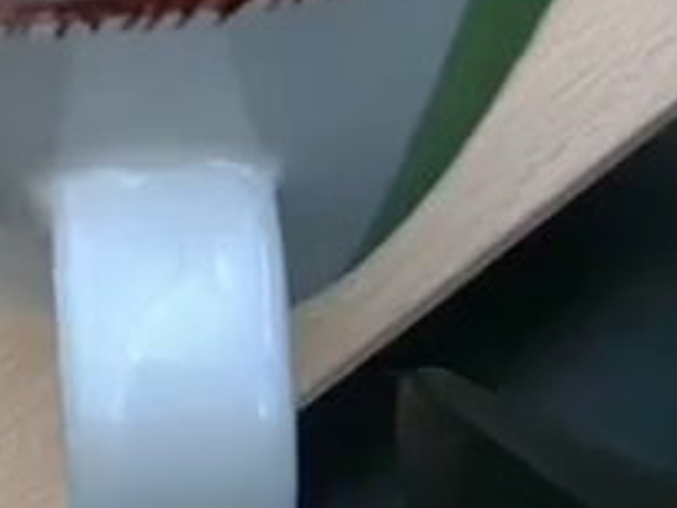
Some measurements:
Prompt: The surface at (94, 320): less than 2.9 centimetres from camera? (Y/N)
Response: N

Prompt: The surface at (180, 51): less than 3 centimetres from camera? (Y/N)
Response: N

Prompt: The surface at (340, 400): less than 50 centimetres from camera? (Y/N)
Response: Y

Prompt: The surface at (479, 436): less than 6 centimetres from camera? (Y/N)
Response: N

